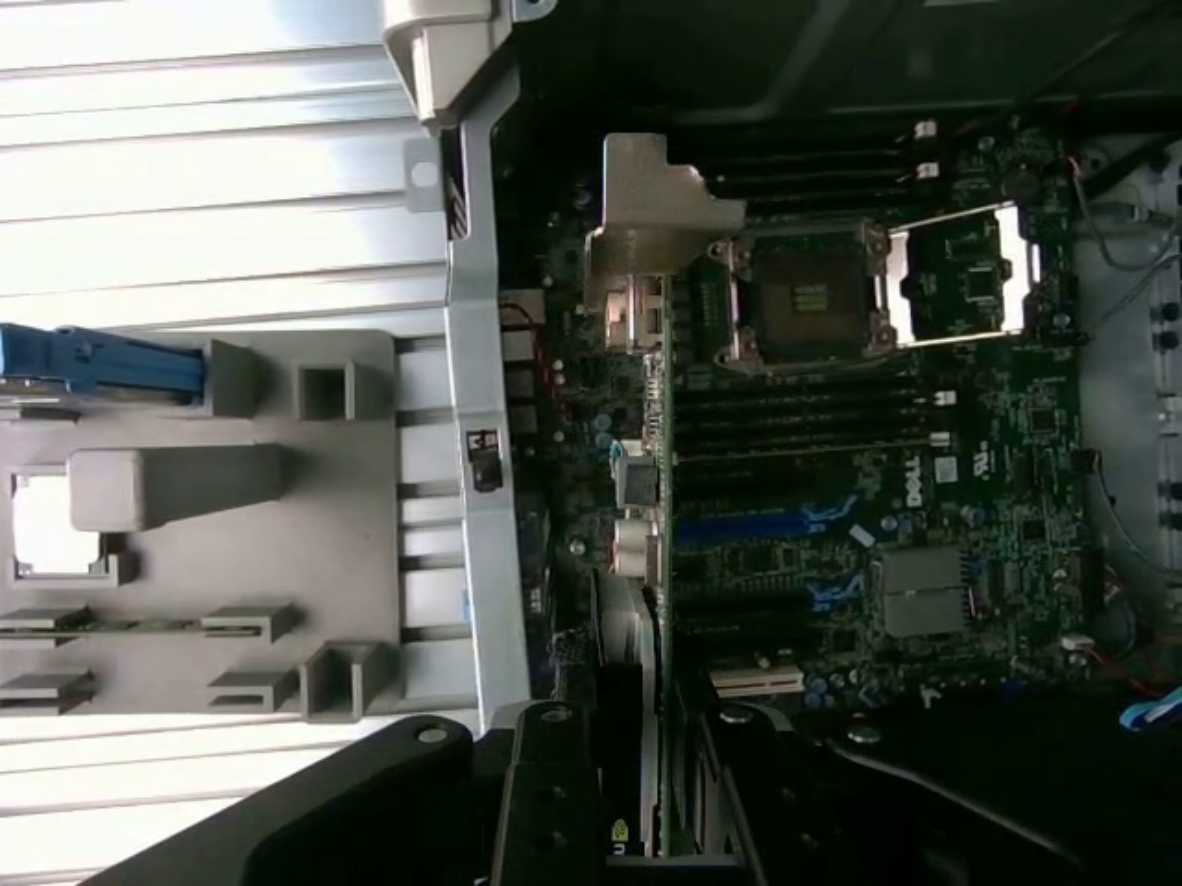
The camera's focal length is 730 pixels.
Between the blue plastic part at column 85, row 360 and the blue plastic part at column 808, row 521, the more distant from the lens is the blue plastic part at column 808, row 521.
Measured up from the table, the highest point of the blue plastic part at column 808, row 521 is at 2.7 cm.
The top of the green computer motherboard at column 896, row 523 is 6.6 cm above the table.
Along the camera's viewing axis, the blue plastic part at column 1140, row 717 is 29.7 cm out.
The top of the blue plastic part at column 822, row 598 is 2.5 cm above the table.
